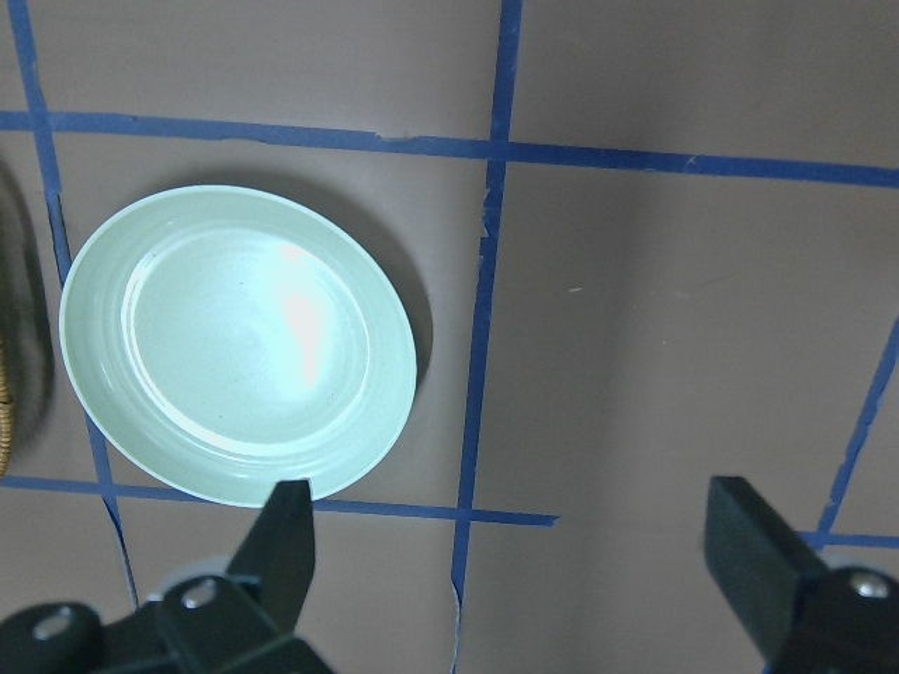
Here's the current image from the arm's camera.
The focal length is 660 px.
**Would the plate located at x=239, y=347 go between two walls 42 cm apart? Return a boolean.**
True

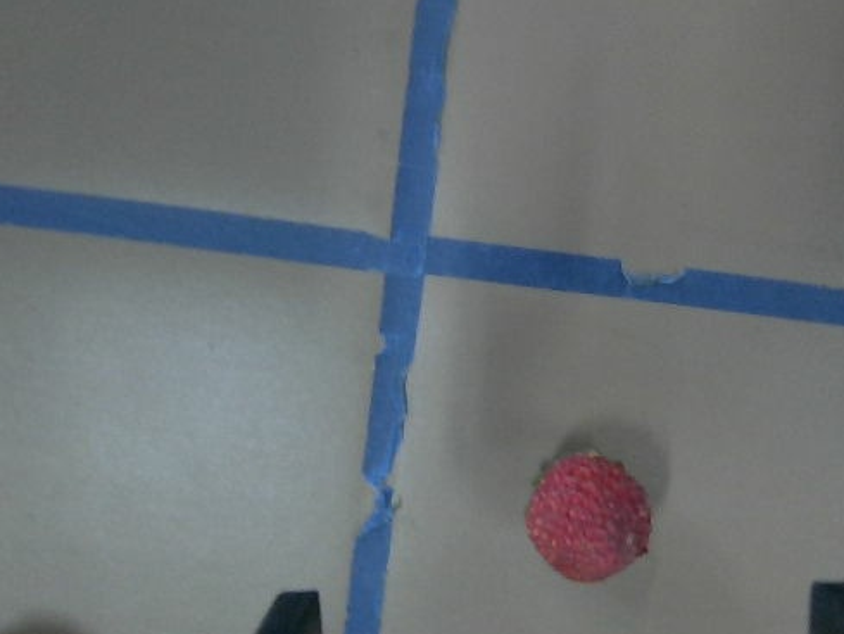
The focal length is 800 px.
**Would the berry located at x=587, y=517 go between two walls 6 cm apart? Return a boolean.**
True

